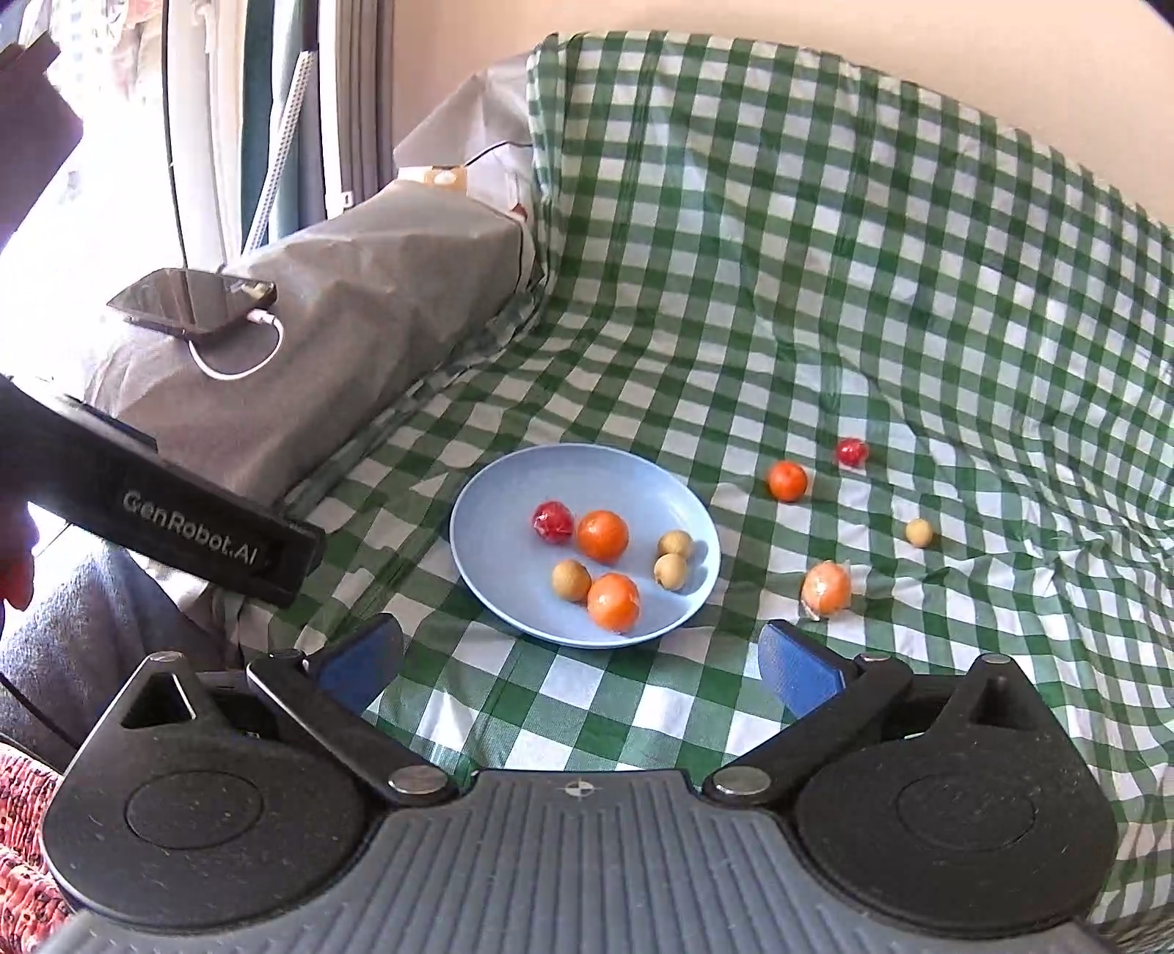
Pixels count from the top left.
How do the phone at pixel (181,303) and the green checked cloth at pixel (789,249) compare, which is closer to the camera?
phone

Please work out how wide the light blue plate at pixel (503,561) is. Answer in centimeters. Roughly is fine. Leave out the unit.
20

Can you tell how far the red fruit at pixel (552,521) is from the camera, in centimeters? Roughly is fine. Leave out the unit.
40

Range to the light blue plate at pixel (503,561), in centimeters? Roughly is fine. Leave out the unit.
39

